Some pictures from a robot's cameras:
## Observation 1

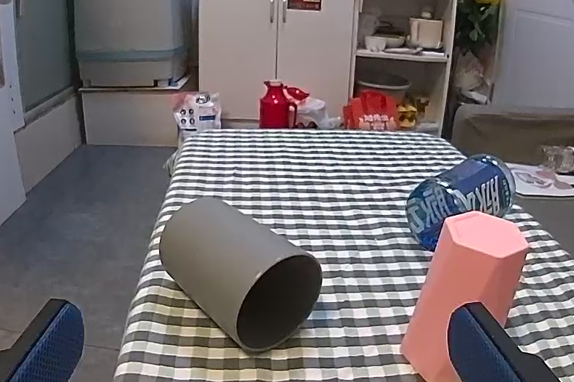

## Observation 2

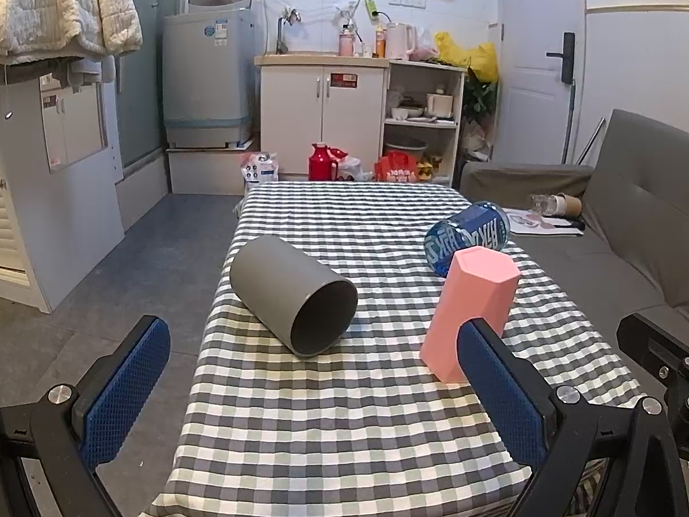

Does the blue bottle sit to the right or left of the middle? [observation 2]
Right
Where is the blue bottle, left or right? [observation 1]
Right
